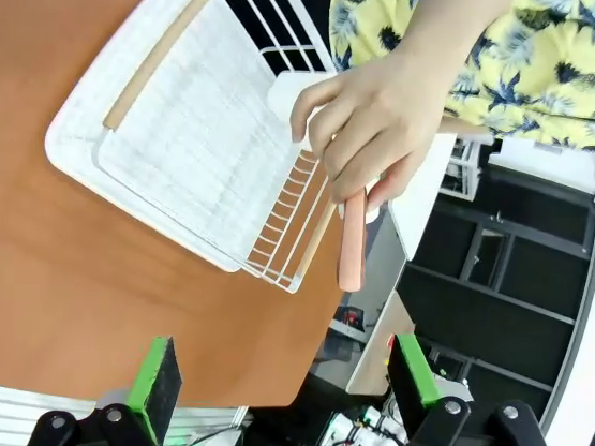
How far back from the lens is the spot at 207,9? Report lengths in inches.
18.8
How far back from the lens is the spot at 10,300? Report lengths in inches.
13.7
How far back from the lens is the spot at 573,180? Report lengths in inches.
174.6
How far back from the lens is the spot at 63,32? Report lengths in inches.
12.7
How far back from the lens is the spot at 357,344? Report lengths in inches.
110.5
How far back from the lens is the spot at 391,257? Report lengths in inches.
191.7
